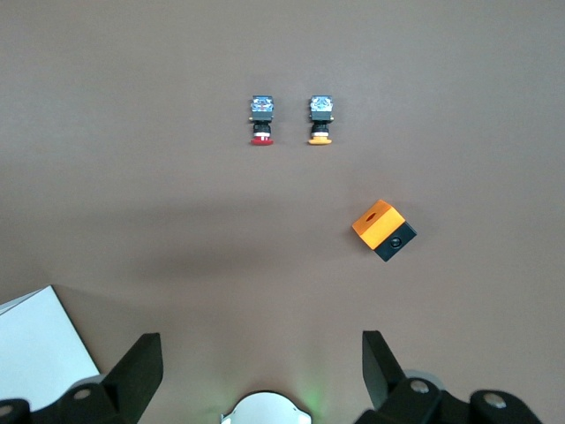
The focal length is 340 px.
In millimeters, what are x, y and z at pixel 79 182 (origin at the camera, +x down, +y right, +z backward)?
(-56, -370, -613)

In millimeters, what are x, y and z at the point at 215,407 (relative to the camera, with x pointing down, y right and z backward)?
(411, -146, -718)

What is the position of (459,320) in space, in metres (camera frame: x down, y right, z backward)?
(0.211, 0.346, -0.671)

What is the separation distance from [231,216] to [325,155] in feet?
0.66

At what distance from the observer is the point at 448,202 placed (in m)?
0.62

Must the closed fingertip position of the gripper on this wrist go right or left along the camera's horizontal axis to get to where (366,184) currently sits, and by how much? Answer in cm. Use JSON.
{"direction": "right", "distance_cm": 15.8}

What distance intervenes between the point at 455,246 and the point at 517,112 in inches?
10.04

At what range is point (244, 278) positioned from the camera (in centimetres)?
65.4

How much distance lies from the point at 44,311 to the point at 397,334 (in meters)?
0.67

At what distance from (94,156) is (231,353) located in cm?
45.7

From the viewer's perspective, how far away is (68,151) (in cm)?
60.2

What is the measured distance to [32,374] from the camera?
546 millimetres

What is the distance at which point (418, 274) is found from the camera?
65.1 cm

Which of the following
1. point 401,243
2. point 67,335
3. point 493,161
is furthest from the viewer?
point 67,335

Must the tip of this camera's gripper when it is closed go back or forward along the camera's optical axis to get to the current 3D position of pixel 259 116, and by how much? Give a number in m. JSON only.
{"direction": "forward", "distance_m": 0.399}

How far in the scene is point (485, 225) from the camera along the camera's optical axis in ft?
2.07

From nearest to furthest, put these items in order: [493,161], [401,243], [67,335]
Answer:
[401,243] → [493,161] → [67,335]

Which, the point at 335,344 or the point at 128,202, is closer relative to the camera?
the point at 128,202

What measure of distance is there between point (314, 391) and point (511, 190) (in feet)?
1.80

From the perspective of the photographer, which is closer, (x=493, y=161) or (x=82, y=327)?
(x=493, y=161)

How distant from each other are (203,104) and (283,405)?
1.974ft

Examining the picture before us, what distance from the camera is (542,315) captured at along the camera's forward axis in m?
0.67

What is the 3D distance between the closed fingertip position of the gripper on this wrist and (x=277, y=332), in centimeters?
54.5

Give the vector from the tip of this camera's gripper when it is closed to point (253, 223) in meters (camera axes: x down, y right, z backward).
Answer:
(-0.040, -0.046, -0.467)

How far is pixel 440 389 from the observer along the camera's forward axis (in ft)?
0.34

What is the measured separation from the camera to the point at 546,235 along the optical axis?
2.076ft
